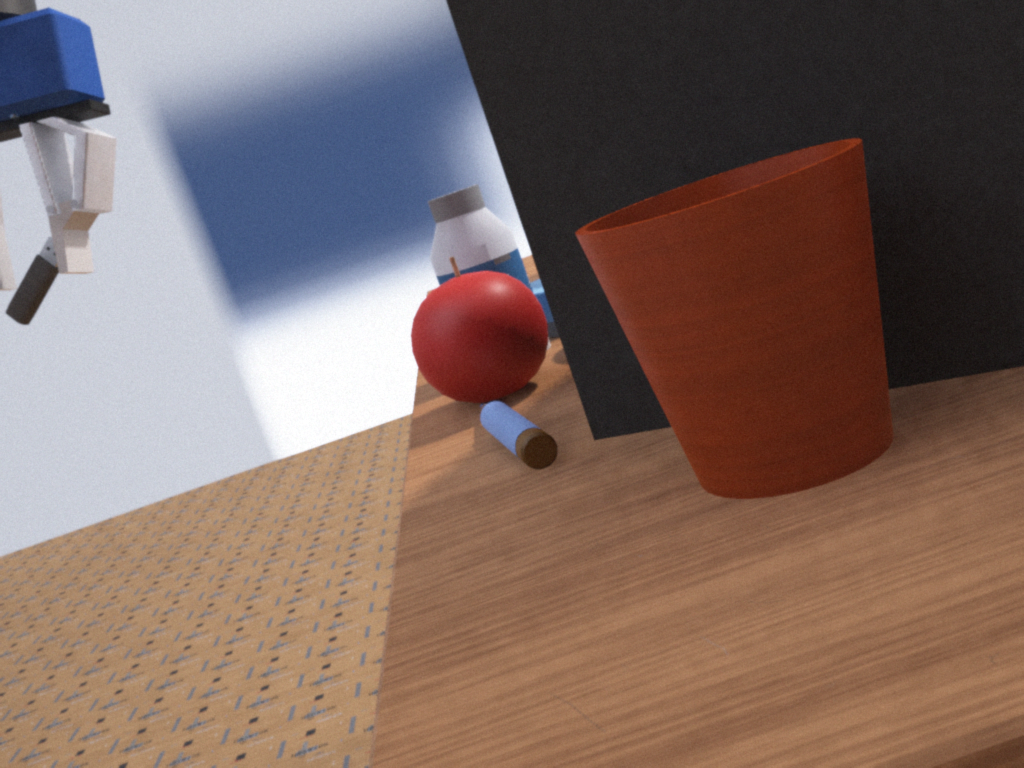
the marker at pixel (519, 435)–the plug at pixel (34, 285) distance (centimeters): 34
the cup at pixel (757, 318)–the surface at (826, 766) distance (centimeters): 12
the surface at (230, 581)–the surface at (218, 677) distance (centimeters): 79
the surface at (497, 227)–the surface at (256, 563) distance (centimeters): 317
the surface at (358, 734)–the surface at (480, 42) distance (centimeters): 199
